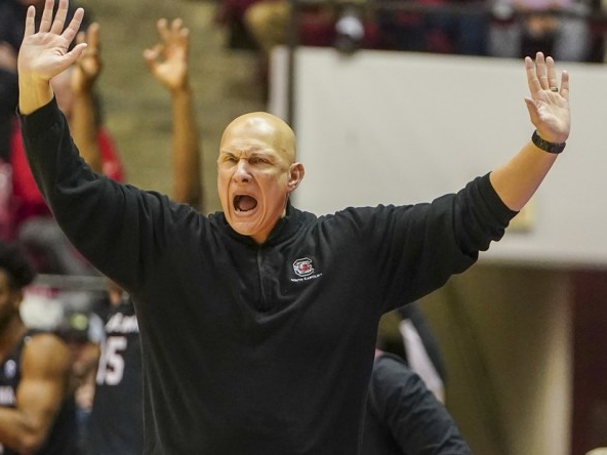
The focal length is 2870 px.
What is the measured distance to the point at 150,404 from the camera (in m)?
7.18

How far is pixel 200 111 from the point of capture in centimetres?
1976

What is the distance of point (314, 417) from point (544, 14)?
31.5 ft

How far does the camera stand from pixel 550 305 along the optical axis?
1875 cm

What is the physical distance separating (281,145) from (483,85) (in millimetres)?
8806

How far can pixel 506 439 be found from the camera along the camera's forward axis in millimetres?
18752

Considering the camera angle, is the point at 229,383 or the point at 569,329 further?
the point at 569,329

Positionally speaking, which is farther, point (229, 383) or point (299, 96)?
point (299, 96)

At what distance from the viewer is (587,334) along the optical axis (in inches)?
717

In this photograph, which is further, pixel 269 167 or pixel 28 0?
pixel 28 0

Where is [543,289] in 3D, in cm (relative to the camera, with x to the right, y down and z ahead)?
(157, 41, 1877)

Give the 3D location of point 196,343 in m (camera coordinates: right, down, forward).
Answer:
(-0.26, 0.28, 6.87)

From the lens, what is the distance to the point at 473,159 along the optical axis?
1579 cm

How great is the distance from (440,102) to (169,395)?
906 centimetres

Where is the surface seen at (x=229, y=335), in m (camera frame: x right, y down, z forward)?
(-0.18, 0.26, 6.86)

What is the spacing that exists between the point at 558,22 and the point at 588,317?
250 centimetres

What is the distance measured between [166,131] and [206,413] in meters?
13.4

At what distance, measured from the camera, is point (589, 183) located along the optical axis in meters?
16.0

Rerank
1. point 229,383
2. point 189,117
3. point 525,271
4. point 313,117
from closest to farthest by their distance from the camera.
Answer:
point 229,383 < point 189,117 < point 313,117 < point 525,271

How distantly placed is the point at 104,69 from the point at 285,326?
13.9 meters

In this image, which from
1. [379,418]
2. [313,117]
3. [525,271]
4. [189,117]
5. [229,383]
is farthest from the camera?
[525,271]

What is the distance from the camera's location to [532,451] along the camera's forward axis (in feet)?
58.3

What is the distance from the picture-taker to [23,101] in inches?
259
